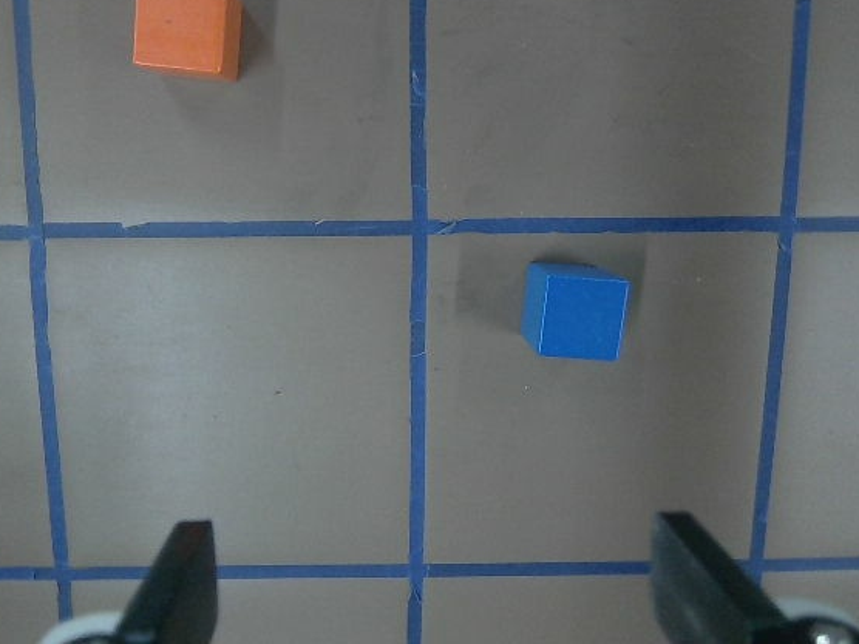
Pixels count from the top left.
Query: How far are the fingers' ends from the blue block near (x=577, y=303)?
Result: The gap is 285 mm.
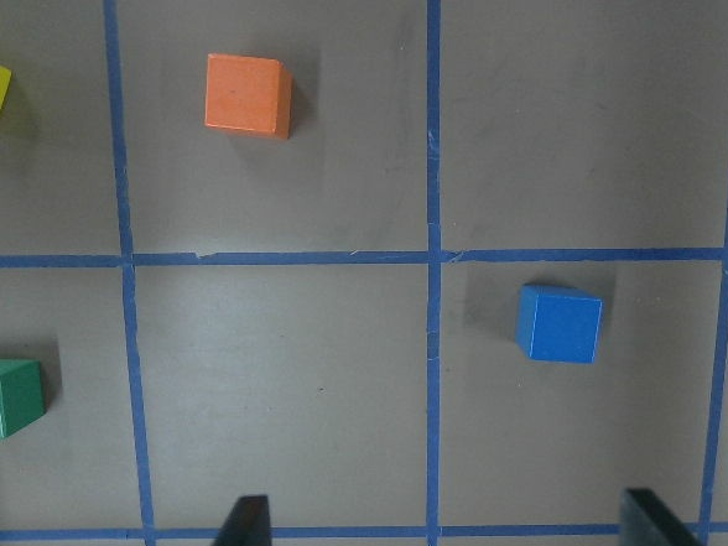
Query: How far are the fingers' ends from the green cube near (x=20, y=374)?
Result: The gap is 425 mm.
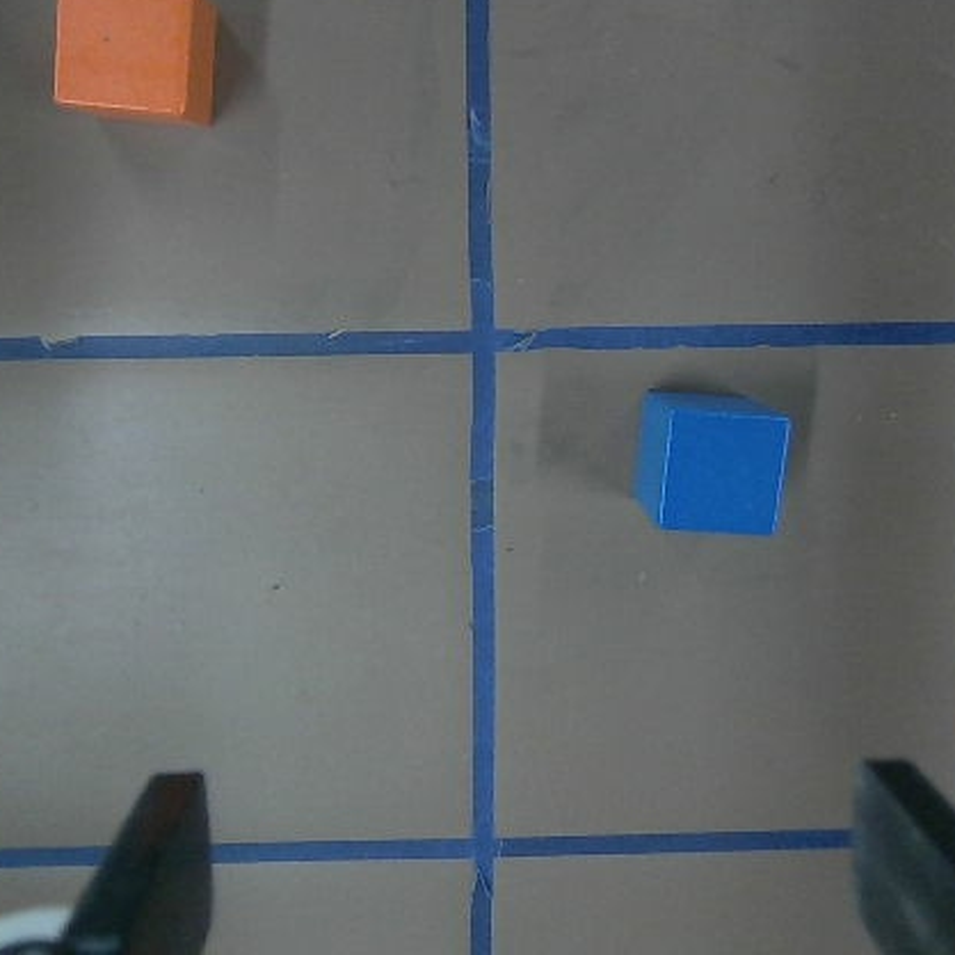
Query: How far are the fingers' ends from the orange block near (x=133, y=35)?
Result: The gap is 328 mm.
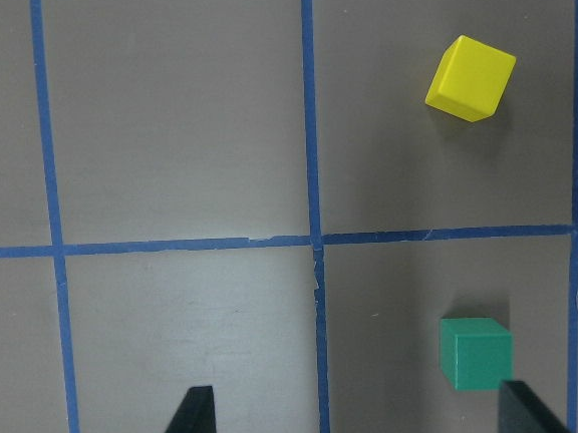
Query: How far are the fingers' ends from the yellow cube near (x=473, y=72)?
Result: The gap is 295 mm.
